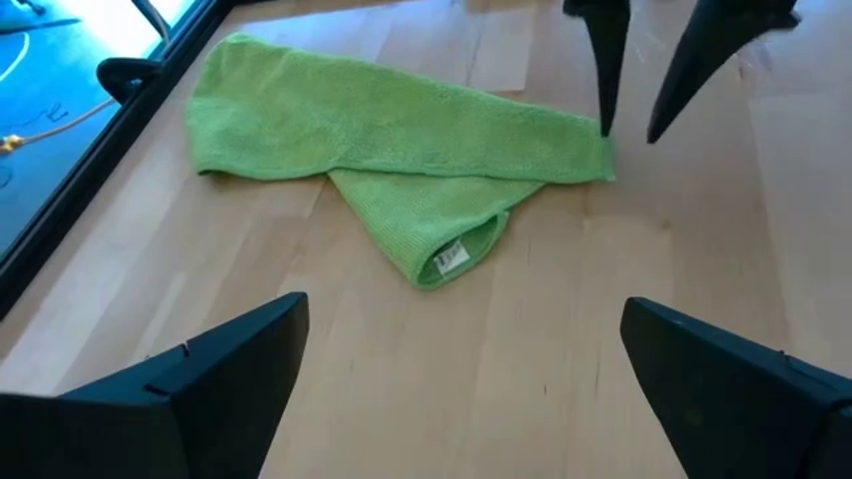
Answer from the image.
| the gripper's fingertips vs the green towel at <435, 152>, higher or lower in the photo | Lower. |
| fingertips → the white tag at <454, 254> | 0.16 m. |
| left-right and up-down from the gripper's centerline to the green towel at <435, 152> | Left by 0.01 m, up by 0.01 m. |
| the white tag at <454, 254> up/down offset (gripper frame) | Down by 0.04 m. |
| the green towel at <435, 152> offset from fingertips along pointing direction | 0.22 m. |
